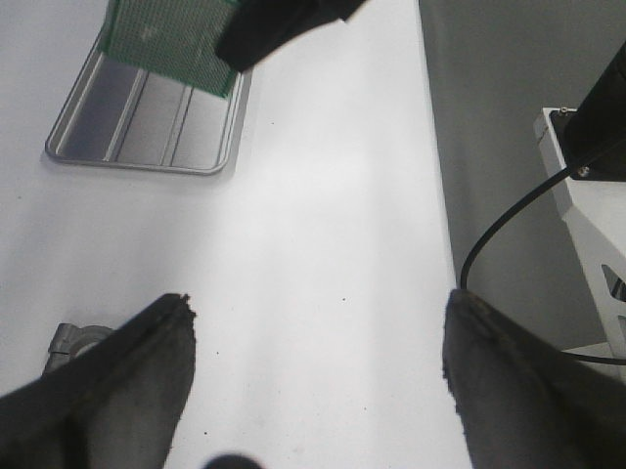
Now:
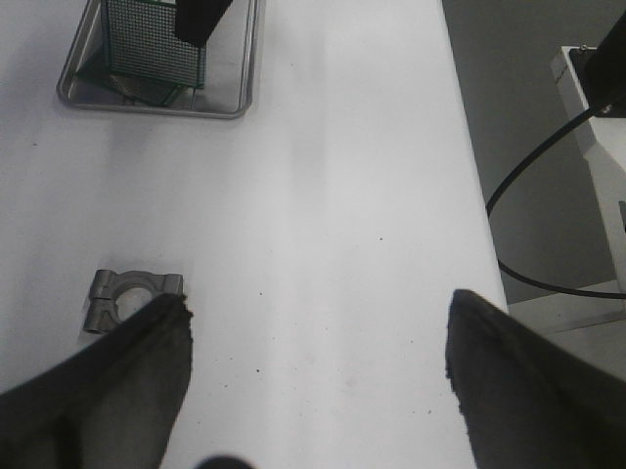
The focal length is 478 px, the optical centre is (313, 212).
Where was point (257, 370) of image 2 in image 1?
[205, 433]
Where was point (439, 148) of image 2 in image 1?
[411, 207]
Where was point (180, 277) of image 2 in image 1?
hidden
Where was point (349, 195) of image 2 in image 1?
[316, 254]
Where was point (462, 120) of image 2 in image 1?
[436, 180]
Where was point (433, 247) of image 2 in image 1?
[397, 309]
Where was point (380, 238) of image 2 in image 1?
[344, 299]
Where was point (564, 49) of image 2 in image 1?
[545, 111]
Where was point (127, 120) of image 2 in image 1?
[108, 175]
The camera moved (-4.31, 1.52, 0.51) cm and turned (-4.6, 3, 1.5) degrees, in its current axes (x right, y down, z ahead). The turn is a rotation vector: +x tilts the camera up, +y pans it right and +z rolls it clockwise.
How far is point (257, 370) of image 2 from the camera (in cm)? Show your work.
Match in image 1: (205, 433)
Lens distortion: small
With the camera's turn undone = (205, 433) rotated by (4.6, -3, -1.5) degrees = (188, 393)
Parallax in x = 188 - 257 = -69 px
Pixels from centre = 188 - 313 = -125 px
Depth = (focal length · move right - pixels from centre · move ahead) / parallax = (478 · (-4.31) - (-125) · 0.51) / (-69) = (-2060.18 - (-63.75)) / (-69) = -1996.43 / (-69) = 28.9 cm
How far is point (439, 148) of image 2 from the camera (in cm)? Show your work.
Match in image 1: (411, 207)
Lens distortion: small
With the camera's turn undone = (411, 207) rotated by (4.6, -3, -1.5) degrees = (385, 166)
Parallax in x = 385 - 439 = -54 px
Pixels from centre = 385 - 313 = 72 px
Depth = (focal length · move right - pixels from centre · move ahead) / parallax = (478 · (-4.31) - 72 · 0.51) / (-54) = (-2060.18 - 36.72) / (-54) = -2096.9 / (-54) = 38.8 cm
